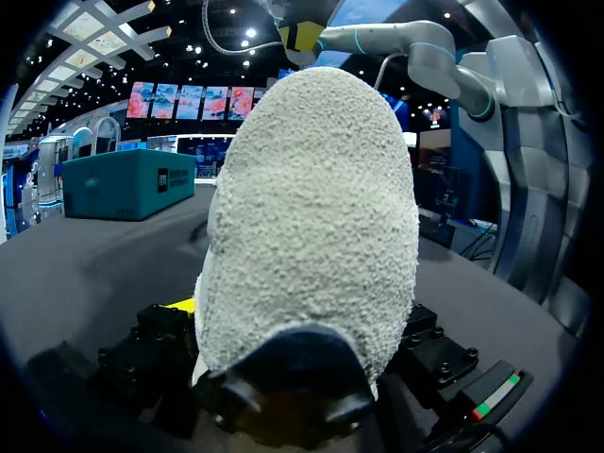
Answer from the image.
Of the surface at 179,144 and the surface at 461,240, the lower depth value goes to the surface at 461,240.
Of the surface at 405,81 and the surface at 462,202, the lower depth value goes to the surface at 462,202.
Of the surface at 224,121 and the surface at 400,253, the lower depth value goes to the surface at 400,253.
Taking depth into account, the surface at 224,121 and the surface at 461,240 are 5.89 meters apart.
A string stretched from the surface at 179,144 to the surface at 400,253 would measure 6.25 meters.
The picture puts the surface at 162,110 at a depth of 4.18 meters.
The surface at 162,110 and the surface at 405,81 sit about 7.26 meters from each other.
